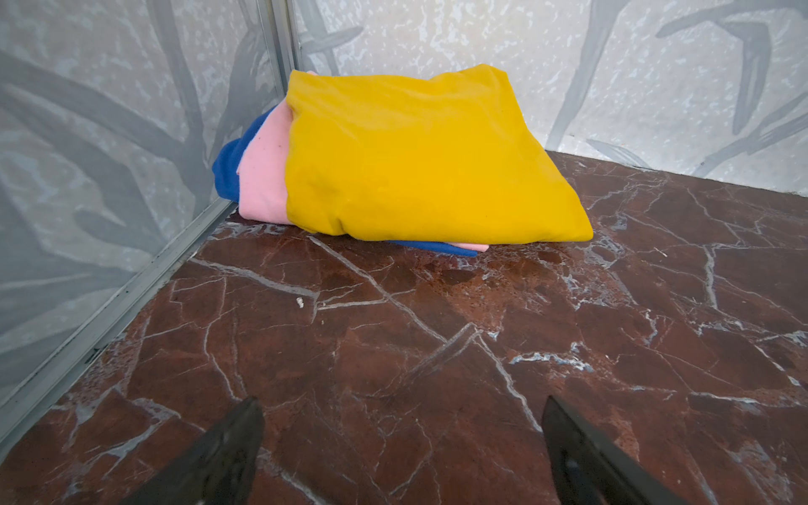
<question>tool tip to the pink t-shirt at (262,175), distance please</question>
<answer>The straight-line distance between the gripper tips and the pink t-shirt at (262,175) is 20.1 centimetres.</answer>
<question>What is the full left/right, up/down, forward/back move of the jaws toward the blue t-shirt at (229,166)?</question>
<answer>The move that takes the tool tip to the blue t-shirt at (229,166), in its own frame, is 14.5 centimetres left, 4.0 centimetres up and 18.8 centimetres forward.</answer>
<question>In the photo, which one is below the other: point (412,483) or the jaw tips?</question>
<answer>Point (412,483) appears below the jaw tips in the photo.</answer>
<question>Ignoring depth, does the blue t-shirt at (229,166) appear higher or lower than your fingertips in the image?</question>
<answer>In the image, the blue t-shirt at (229,166) appears higher than the fingertips.</answer>
